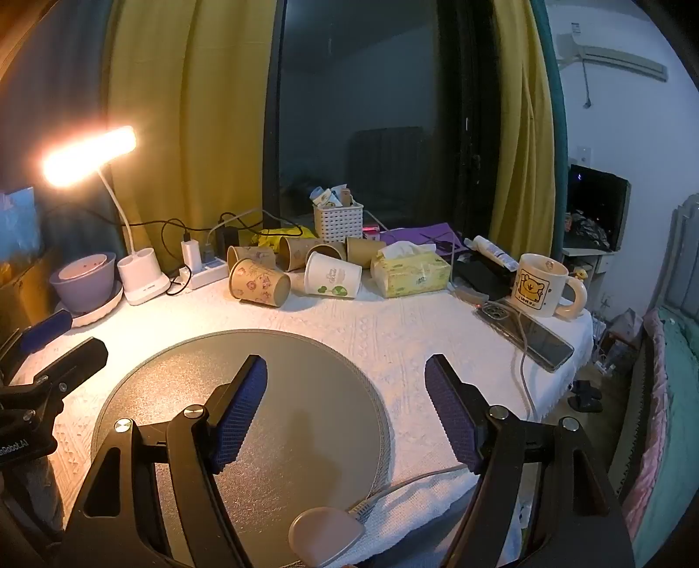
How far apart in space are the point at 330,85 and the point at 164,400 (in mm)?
847

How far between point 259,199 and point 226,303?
257mm

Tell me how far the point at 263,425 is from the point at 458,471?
181 mm

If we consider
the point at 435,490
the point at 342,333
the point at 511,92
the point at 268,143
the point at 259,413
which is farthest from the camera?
the point at 511,92

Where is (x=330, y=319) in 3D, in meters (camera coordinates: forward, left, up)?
(0.391, 0.023, -0.049)

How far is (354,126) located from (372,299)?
24.41 inches

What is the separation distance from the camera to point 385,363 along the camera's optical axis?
12.12 inches

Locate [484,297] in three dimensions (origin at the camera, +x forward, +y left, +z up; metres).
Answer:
(0.413, -0.232, -0.019)

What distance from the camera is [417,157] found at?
3.313 feet

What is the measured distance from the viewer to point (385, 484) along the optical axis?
17.2cm

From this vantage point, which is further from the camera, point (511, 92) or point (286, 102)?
point (511, 92)

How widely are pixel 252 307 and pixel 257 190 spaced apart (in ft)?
0.906

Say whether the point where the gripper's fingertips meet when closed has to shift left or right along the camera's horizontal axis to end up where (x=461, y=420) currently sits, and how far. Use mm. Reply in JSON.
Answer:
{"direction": "right", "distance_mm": 36}

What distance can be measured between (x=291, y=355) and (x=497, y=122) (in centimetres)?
111.5

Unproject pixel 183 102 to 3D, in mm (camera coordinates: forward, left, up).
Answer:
(371, 327, 368)

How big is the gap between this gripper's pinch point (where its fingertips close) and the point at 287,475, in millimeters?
138

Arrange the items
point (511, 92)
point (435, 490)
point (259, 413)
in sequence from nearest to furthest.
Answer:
1. point (435, 490)
2. point (259, 413)
3. point (511, 92)

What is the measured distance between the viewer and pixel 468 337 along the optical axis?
13.55 inches

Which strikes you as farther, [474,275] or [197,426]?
[474,275]

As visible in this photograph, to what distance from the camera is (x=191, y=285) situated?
18.16 inches

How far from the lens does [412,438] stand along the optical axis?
0.700 ft

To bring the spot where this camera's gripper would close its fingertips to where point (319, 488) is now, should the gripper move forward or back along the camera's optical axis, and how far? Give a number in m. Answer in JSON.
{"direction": "forward", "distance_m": 0.039}

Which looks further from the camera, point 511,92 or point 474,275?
point 511,92

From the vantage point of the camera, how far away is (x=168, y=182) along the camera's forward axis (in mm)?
441

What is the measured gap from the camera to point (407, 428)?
223mm

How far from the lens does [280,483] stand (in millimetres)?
169

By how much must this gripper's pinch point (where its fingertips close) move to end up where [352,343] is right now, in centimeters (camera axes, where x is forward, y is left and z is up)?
(21.3, -0.6, -3.7)
